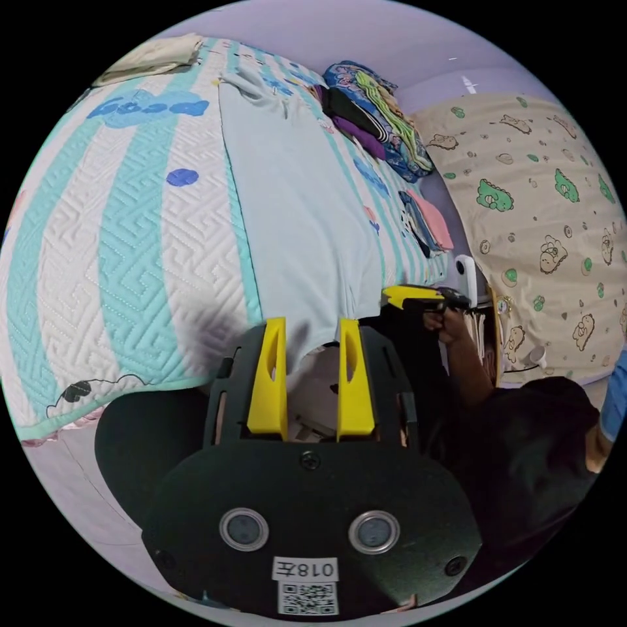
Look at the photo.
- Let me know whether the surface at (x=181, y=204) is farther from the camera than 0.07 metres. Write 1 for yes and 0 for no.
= 1
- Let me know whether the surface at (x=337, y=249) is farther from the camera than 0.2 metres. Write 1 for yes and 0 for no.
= 1
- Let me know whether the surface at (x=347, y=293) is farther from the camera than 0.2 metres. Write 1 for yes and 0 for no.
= 1
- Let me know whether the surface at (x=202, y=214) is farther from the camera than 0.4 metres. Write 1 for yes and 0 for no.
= 0
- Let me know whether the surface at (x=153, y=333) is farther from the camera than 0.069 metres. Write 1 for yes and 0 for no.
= 1
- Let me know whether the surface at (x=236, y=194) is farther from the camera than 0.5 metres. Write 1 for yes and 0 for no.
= 0
